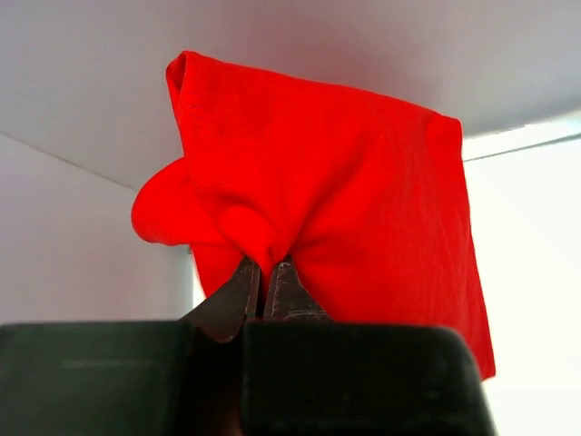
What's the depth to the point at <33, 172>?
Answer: about 33.0 centimetres
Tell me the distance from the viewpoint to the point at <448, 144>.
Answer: about 21.9 centimetres
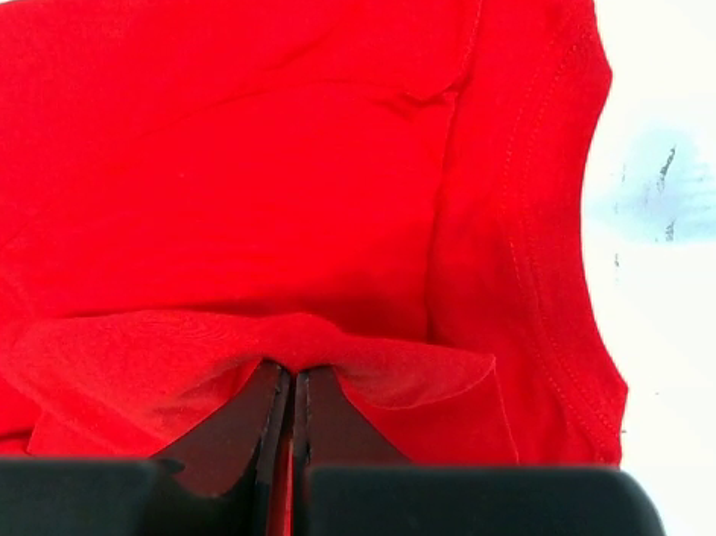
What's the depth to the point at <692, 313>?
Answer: about 24.6 centimetres
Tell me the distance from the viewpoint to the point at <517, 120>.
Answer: about 23.1 centimetres
